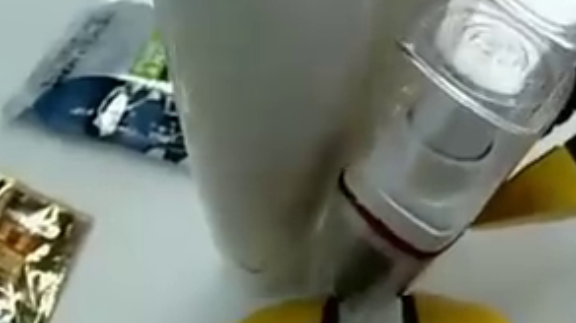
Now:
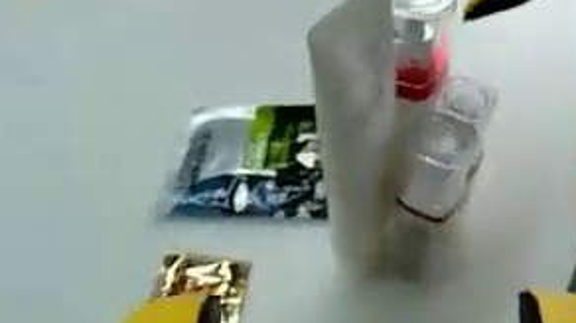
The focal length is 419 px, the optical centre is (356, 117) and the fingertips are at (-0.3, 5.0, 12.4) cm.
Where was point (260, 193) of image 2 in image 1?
[140, 115]
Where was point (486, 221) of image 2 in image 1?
[477, 261]
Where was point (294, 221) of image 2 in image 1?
[171, 168]
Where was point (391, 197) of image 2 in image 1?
[331, 175]
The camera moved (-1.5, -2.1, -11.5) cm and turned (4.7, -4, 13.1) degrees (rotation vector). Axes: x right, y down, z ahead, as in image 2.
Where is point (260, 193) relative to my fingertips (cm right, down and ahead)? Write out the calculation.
Same point in image 1: (140, 115)
Lens distortion: too large to triangulate
Estimated depth ≈ 29.9 cm
Right of the camera ≈ -7.0 cm
Down from the camera ≈ 5.7 cm
Offset = (right, down, depth) - fingertips = (-7.0, 5.7, 29.9) - (-0.3, 5.0, 12.4) = (-6.7, 0.7, 17.5) cm
Between the fingers? no
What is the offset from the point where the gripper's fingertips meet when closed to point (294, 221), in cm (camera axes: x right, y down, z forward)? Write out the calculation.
Same point in image 1: (171, 168)
Lens distortion: too large to triangulate
Estimated depth ≈ 28.5 cm
Right of the camera ≈ -4.3 cm
Down from the camera ≈ 7.3 cm
Offset = (right, down, depth) - fingertips = (-4.3, 7.3, 28.5) - (-0.3, 5.0, 12.4) = (-4.0, 2.3, 16.1) cm
Between the fingers? no
